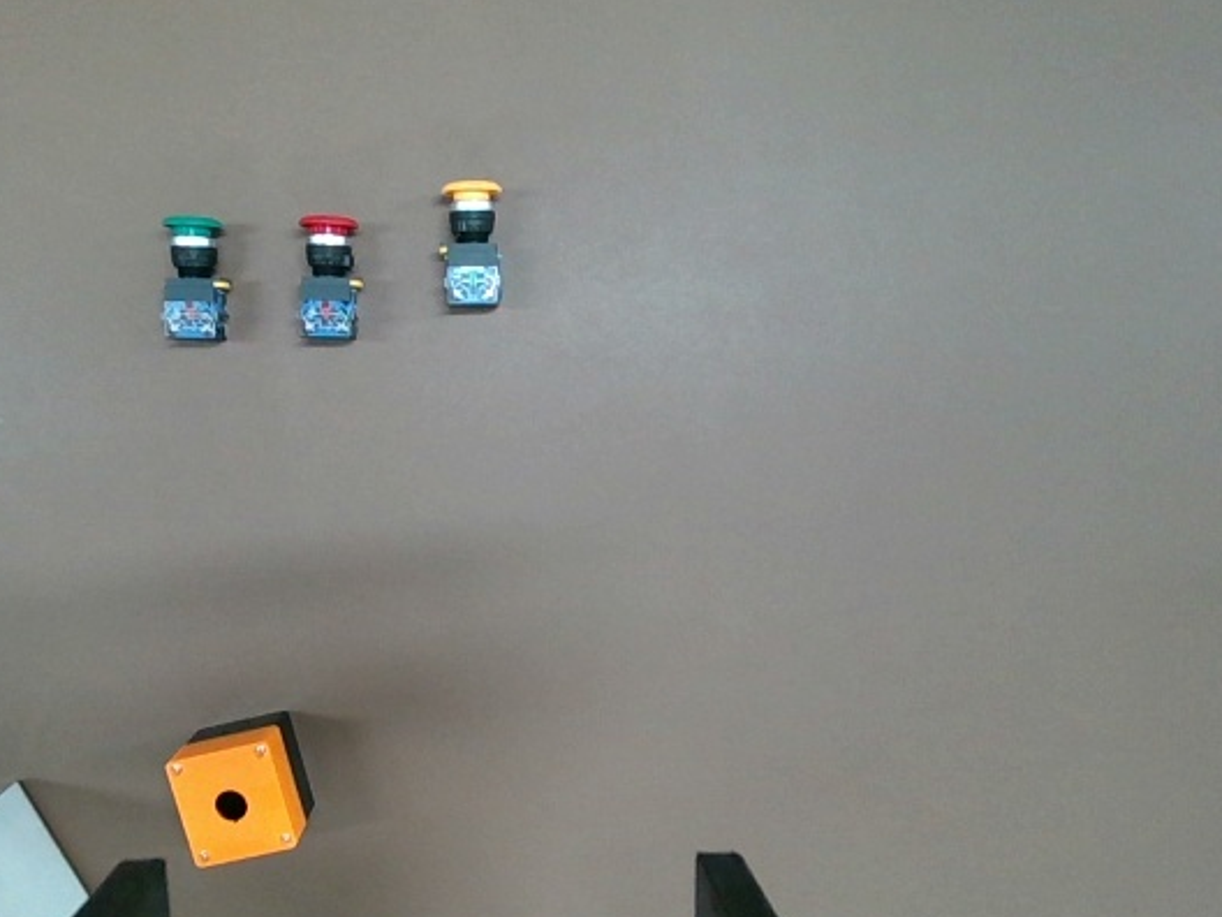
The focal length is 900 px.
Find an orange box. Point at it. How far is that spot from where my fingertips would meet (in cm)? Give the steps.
Where the fingertips would meet: pixel (432, 871), depth ≈ 16.4 cm
Orange box: pixel (241, 790), depth ≈ 59.5 cm
Forward = object depth − fingertip depth = 59.5 − 16.4 = 43.1 cm
Right of the fingertips ≈ -15.5 cm
Down from the fingertips ≈ 10.3 cm
Straight-line distance = √(forward² + right² + down²) = √(43.1² + (-15.5)² + 10.3²) = 46.9 cm
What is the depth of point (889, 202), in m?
0.60
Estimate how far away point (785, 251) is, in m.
0.60
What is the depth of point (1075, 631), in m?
0.64
